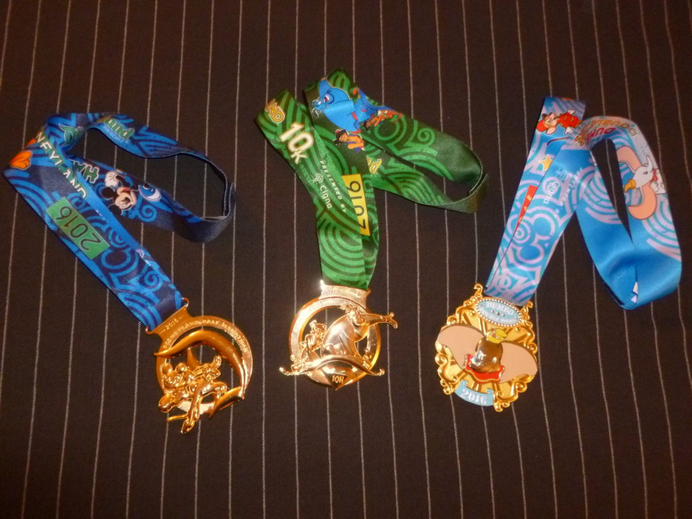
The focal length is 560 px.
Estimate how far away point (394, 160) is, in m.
0.485
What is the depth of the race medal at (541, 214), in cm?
49.7
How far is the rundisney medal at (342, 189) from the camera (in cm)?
49.2
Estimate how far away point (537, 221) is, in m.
0.483
